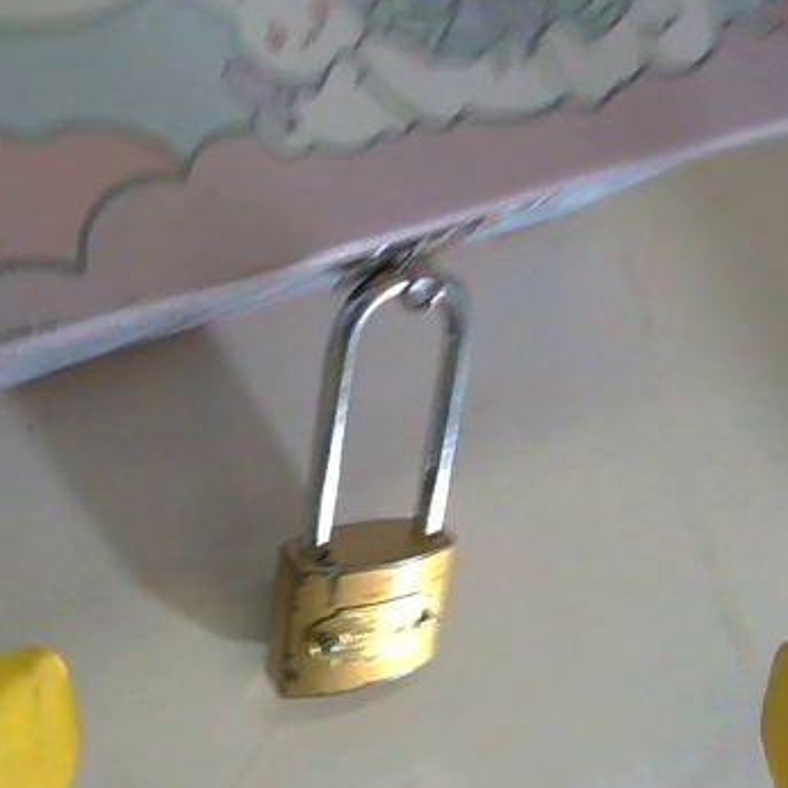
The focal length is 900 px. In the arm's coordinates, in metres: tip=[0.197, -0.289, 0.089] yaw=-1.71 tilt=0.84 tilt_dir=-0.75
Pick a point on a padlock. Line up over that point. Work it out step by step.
Padlock: at (360, 611)
Going straight down, the gripper lands at: (201, 639)
Offset right in the picture ≈ 0.019 m
Offset up in the picture ≈ 0.005 m
Picture right, in the arm's axes = (cos(yaw), sin(yaw)) = (cos(-1.71), sin(-1.71)) = (-0.139, -0.990)
Picture up, in the arm's axes = (-sin(yaw), cos(yaw)) = (0.990, -0.139)
Move = offset right · picture right + offset up · picture up = 0.019 · (-0.139, -0.990) + 0.005 · (0.990, -0.139) = (0.002, -0.020) m
Goal = tip + move = (0.197, -0.289) + (0.002, -0.020) = (0.199, -0.309) m
Length of the move = √(0.002² + (-0.020)²) = 0.02010 m
Lined up to begin with (within 0.02 m)? 0.02010 ≥ 0.02, so no
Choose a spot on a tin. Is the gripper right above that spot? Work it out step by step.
Tin: at (19, 224)
Going straight down, the gripper lands at: (201, 639)
Offset right in the picture ≈ -0.043 m
Offset up in the picture ≈ 0.041 m
Picture right, in the arm's axes = (cos(yaw), sin(yaw)) = (cos(-1.71), sin(-1.71)) = (-0.139, -0.990)
Picture up, in the arm's axes = (-sin(yaw), cos(yaw)) = (0.990, -0.139)
Move = offset right · picture right + offset up · picture up = -0.043 · (-0.139, -0.990) + 0.041 · (0.990, -0.139) = (0.047, 0.037) m
Goal = tip + move = (0.197, -0.289) + (0.047, 0.037) = (0.244, -0.252) m
Length of the move = √(0.047² + 0.037²) = 0.060 m
Lined up (within 0.02 m)? 0.060 ≥ 0.02, so no
